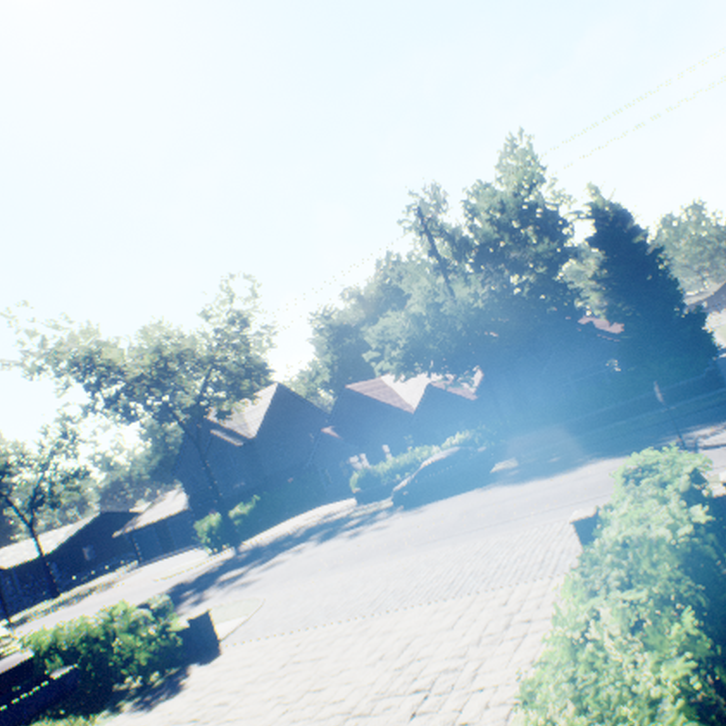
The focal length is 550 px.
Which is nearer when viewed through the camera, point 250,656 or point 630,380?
point 250,656

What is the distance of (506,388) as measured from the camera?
119ft

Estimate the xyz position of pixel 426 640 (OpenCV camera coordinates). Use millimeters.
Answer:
(1148, 4778, 9335)

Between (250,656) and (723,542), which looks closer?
(723,542)

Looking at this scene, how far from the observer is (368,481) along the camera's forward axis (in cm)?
3119

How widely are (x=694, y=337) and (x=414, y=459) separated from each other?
15.3m

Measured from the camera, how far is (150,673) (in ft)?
44.9

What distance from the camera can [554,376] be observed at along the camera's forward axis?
33.3 meters

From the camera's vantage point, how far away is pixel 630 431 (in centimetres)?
1993

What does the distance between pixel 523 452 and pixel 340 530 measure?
30.5 ft

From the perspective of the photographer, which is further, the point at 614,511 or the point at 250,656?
the point at 250,656

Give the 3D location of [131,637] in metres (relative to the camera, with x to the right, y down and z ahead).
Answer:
(-5.94, 7.26, 15.36)

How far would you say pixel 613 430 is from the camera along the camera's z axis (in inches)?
848

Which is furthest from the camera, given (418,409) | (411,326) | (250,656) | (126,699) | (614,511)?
(418,409)

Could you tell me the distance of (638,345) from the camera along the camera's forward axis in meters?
25.7

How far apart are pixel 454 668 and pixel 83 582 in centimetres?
6359

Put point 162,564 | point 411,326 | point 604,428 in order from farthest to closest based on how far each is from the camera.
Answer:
1. point 162,564
2. point 411,326
3. point 604,428

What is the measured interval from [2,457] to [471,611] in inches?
2386

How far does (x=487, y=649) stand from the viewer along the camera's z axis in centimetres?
806

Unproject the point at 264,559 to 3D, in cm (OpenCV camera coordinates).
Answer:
(-434, 918, 2627)

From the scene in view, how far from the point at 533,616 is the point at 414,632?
2464mm

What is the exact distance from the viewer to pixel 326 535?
2577cm

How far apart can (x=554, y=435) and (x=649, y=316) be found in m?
7.01
